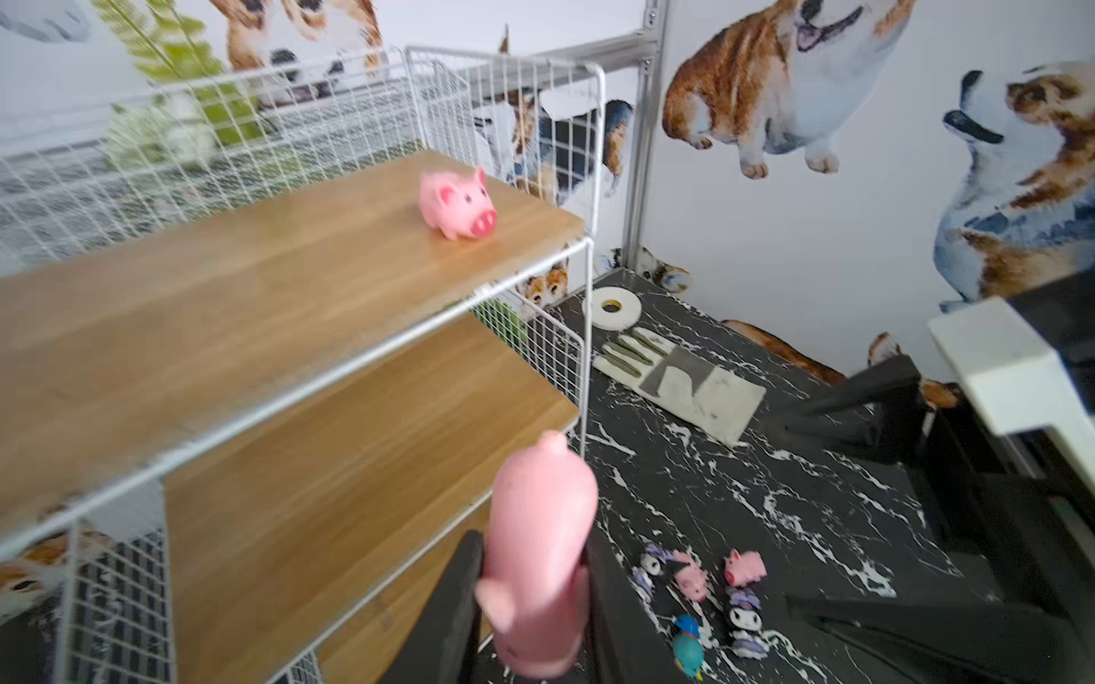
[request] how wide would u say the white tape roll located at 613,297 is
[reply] about 10.2cm
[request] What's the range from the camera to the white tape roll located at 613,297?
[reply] about 82.1cm
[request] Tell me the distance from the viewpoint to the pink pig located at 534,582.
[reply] about 7.6cm
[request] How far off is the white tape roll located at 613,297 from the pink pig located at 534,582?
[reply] about 77.2cm
